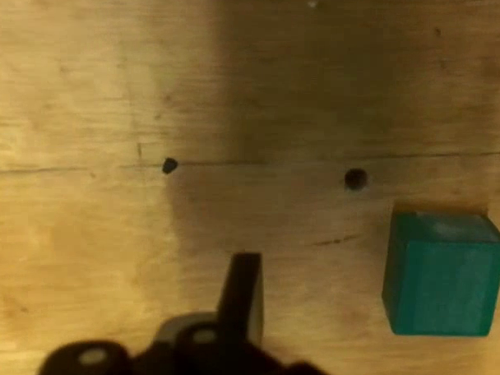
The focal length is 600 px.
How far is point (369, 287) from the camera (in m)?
0.245
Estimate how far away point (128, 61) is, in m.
0.207
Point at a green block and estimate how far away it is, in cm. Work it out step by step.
Position in the image: (446, 252)
Opposite edges: (443, 334), (446, 213)
Apparent span = sqrt((446 - 443)^2 + (334 - 213)^2) = 121 px
True span: about 4.5 cm
Distance = focal length * true span / apparent span = 600 * 4.5 / 121 = 22.3 cm
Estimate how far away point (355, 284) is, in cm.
24.4
